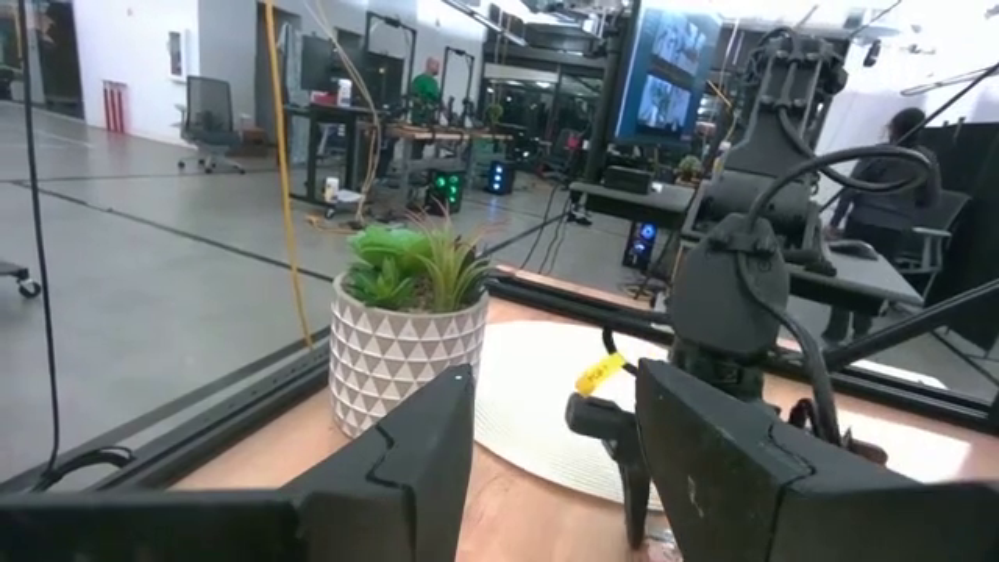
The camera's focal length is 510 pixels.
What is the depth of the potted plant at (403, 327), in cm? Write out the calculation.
True size ≈ 12.1 cm
Endpoints: (331, 325), (482, 330)
Apparent size = √((482 - 331)² + (330 - 325)²) = 151 px
Distance from the camera = focal length · true size / apparent size = 510 · 12.1 / 151 = 40.9 cm
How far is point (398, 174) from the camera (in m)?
4.814
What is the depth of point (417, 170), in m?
4.865
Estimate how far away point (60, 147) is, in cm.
509.3
